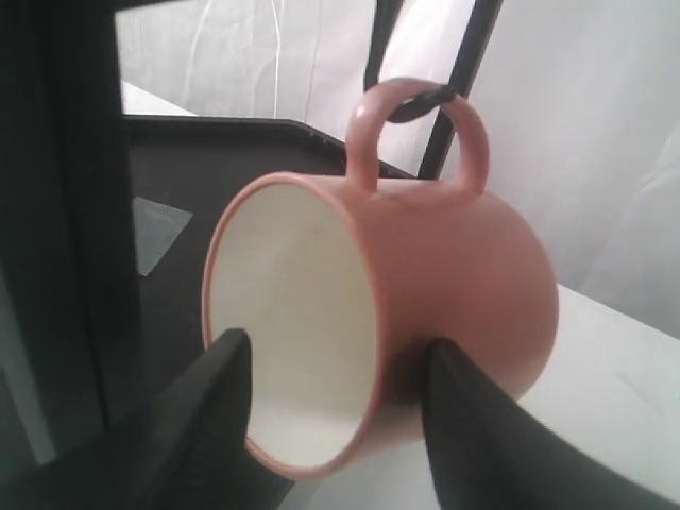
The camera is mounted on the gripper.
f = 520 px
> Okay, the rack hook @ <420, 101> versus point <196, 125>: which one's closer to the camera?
The rack hook @ <420, 101>.
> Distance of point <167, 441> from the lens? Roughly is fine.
7 centimeters.
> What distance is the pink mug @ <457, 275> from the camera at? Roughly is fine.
13 centimeters.
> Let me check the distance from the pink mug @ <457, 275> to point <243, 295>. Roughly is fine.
7 centimeters.
